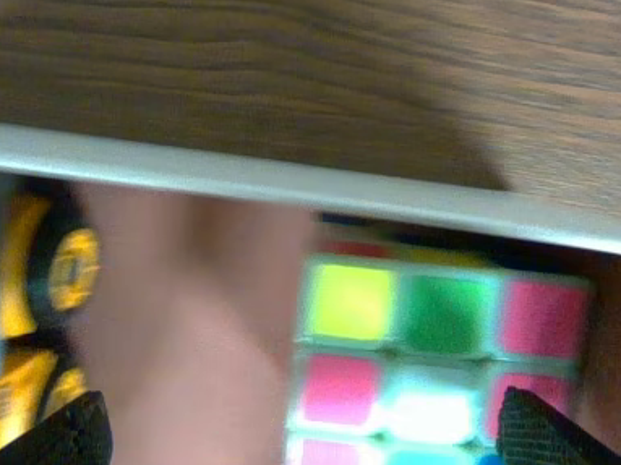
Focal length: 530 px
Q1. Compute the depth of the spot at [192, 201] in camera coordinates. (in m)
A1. 0.160 metres

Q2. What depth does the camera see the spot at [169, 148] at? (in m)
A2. 0.158 metres

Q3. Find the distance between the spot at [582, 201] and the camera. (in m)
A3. 0.162 metres

